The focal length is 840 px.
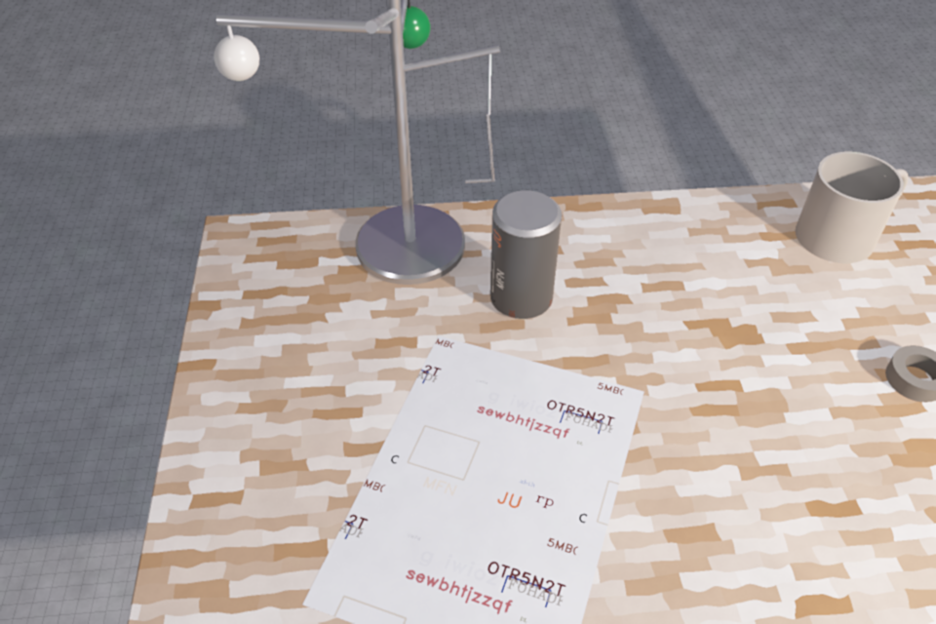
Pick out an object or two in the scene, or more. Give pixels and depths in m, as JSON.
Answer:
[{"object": "can", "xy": [524, 253], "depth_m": 0.790}]

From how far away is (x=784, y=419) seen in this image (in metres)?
0.778

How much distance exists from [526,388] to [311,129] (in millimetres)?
1771

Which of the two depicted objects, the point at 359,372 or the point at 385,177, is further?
the point at 385,177

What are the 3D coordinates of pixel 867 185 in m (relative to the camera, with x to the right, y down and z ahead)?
(0.442, -0.140, 0.929)

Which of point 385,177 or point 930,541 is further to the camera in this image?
point 385,177

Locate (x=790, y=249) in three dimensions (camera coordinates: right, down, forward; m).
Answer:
(0.359, -0.070, 0.934)

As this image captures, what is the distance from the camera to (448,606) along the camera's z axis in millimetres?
658

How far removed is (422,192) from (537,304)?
140.2 cm

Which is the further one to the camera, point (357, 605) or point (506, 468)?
point (506, 468)

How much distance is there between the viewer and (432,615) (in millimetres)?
653

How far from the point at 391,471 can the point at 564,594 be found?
183 mm

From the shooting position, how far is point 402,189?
0.871 meters

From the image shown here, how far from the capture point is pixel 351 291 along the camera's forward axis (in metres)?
0.891

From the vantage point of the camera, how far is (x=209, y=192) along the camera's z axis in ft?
7.228

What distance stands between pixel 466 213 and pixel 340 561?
444mm

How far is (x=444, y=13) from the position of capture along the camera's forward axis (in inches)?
111.97

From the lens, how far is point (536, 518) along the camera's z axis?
2.330 feet
